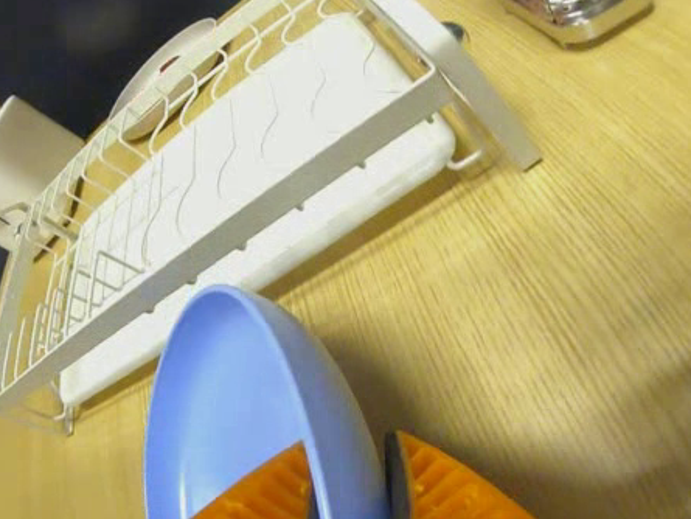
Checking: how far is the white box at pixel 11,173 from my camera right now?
50.9 cm
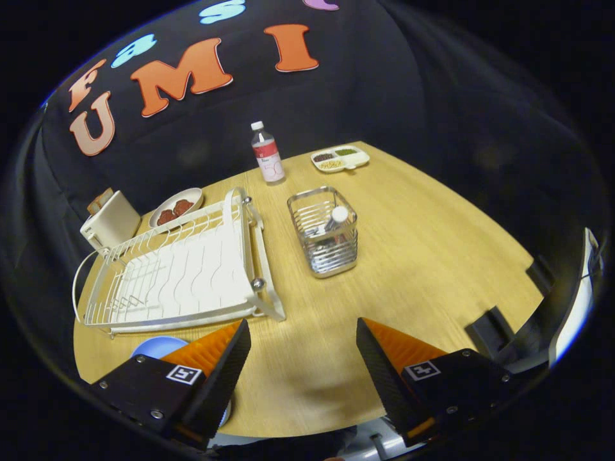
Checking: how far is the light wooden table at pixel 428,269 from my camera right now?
25.9 cm
